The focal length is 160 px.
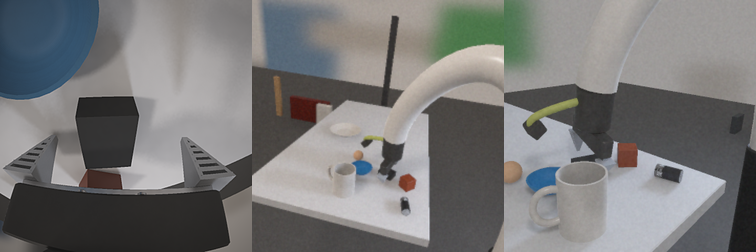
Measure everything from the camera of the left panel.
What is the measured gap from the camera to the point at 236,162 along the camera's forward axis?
2.005 m

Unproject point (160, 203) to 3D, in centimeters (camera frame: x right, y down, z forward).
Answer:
(1.8, 4.1, 7.6)

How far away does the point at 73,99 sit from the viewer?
10.7 cm

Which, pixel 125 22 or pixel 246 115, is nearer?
pixel 125 22

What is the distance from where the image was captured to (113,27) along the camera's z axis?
0.078m

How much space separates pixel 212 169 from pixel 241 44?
0.310 ft

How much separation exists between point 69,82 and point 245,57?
5.32 inches

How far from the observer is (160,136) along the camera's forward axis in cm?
14.4

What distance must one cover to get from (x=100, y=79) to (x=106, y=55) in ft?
0.055

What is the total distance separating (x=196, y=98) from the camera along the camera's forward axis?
12.0 cm

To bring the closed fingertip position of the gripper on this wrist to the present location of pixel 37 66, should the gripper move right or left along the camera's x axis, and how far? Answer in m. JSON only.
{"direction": "left", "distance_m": 0.043}

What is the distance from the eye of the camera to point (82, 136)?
0.101 metres

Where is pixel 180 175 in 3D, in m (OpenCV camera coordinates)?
(0.075, 0.069, 0.207)

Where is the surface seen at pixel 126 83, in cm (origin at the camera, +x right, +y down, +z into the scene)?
(0.0, -2.8, 10.4)

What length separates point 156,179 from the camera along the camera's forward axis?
20.4cm

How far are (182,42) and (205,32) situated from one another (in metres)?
0.019

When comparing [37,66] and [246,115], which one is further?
[246,115]

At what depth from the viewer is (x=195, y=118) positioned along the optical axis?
13.5 centimetres

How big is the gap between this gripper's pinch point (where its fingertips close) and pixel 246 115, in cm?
14.3

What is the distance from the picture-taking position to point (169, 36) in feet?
0.277

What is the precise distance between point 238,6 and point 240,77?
0.202ft

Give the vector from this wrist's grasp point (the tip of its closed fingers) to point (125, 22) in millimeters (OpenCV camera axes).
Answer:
(6, -67, -49)

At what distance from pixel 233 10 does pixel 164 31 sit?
5.4cm
